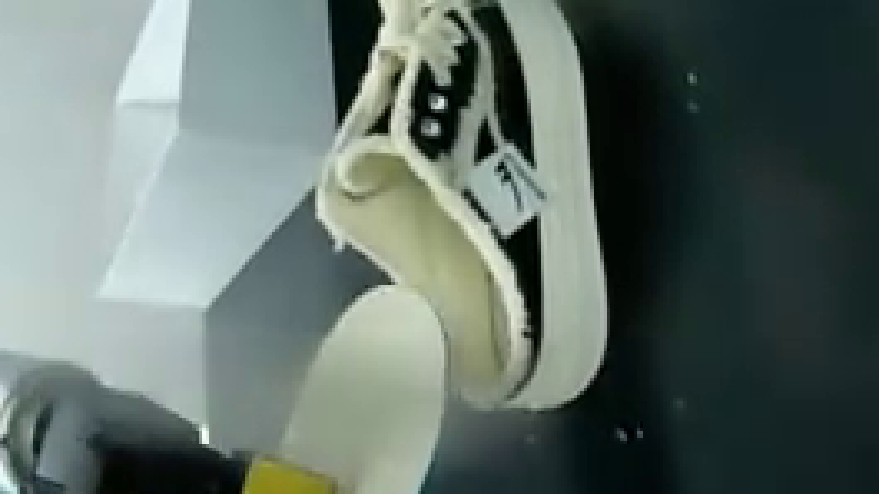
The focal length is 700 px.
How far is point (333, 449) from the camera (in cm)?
31.9
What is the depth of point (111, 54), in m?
1.75
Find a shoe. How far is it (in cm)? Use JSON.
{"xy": [459, 187], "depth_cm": 29.7}
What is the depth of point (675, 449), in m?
0.28
